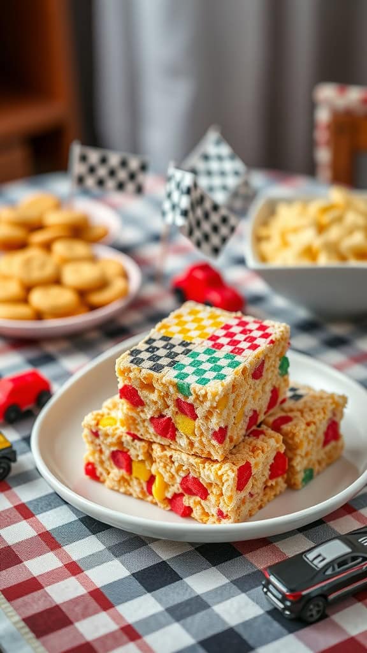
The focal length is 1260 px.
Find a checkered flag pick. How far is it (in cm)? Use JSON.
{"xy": [197, 213], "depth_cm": 64.0}
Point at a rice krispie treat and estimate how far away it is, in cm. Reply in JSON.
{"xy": [185, 469], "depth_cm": 48.2}
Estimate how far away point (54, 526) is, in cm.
49.3
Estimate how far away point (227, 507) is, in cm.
47.2
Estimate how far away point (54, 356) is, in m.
0.62
